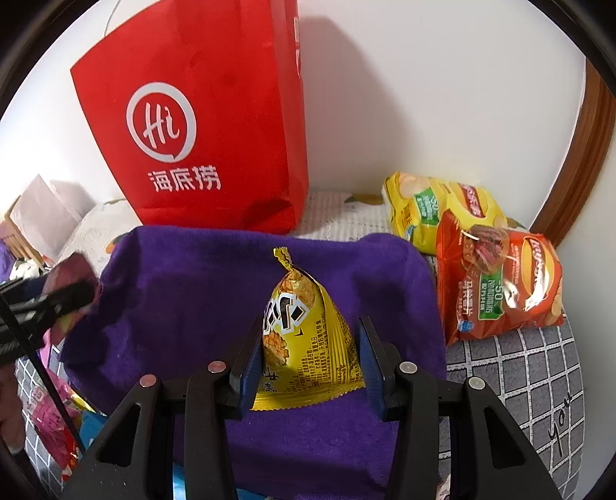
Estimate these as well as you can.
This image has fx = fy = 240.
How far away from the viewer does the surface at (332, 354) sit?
The depth is 9.8 cm.
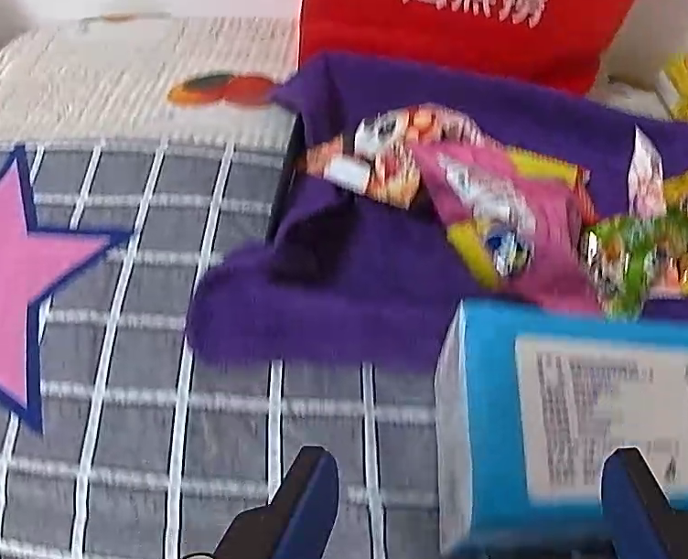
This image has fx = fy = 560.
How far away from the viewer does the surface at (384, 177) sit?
The depth is 27.9 cm.
